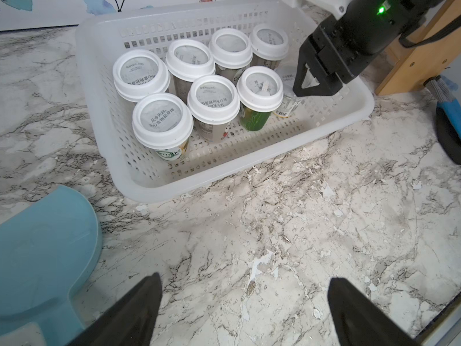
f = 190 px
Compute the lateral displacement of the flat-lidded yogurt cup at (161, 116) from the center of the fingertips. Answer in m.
Left: 0.099 metres
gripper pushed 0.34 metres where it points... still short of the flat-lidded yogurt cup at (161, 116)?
No
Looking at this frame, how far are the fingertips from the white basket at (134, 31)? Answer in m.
About 0.347 metres
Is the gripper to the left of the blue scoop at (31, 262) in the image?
No
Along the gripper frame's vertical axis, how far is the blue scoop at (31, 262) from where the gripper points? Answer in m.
Down: 0.100 metres
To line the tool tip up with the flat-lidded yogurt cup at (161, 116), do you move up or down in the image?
Up
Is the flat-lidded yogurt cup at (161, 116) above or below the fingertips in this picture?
Above
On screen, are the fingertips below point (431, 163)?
Yes
